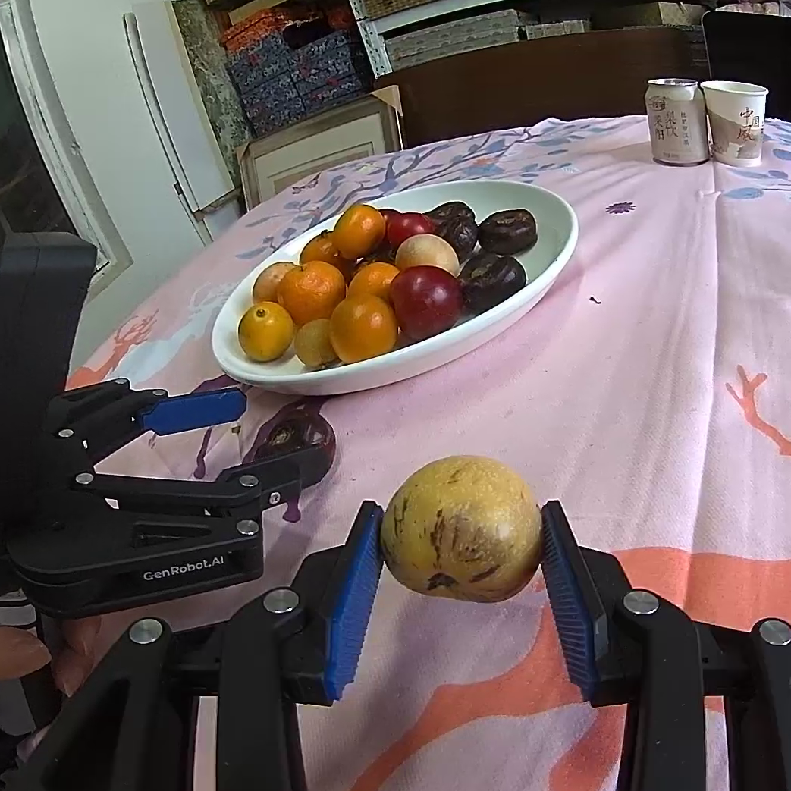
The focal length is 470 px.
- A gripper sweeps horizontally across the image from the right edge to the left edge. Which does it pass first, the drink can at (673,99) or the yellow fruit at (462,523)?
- the drink can
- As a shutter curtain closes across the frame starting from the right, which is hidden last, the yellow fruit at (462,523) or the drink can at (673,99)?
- the yellow fruit
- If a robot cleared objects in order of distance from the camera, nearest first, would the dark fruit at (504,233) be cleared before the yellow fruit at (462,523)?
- no
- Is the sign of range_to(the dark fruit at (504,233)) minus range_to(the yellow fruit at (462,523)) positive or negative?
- positive
